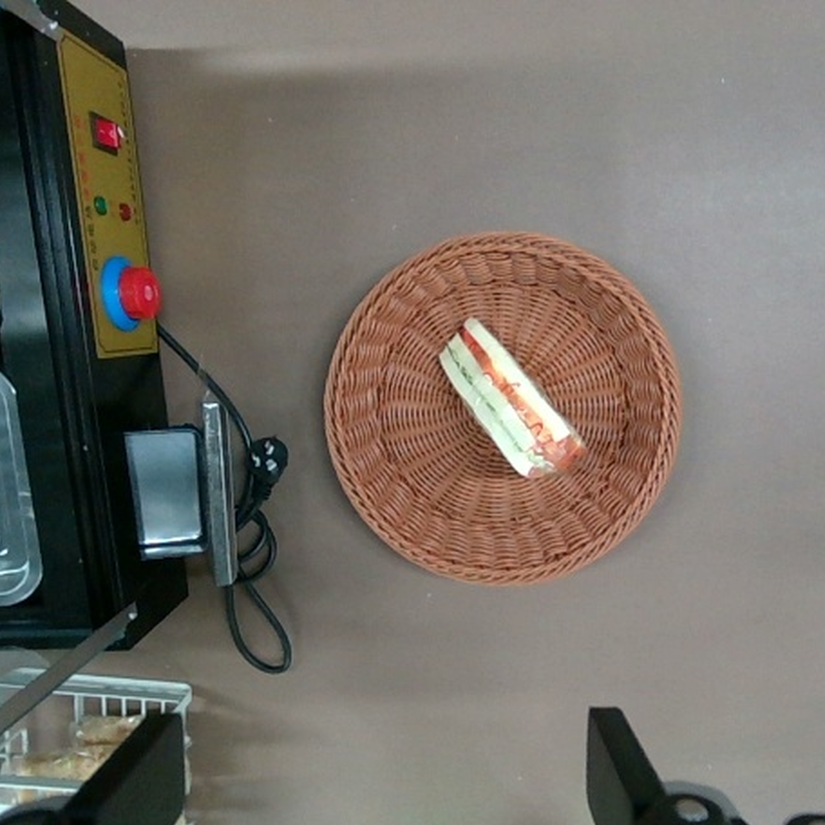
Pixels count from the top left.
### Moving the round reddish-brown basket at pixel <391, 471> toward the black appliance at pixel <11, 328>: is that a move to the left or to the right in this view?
left

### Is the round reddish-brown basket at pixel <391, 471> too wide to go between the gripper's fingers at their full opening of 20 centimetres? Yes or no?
yes

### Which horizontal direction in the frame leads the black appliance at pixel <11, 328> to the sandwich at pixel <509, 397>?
right

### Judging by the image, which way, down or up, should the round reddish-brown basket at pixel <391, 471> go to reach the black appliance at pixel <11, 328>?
up

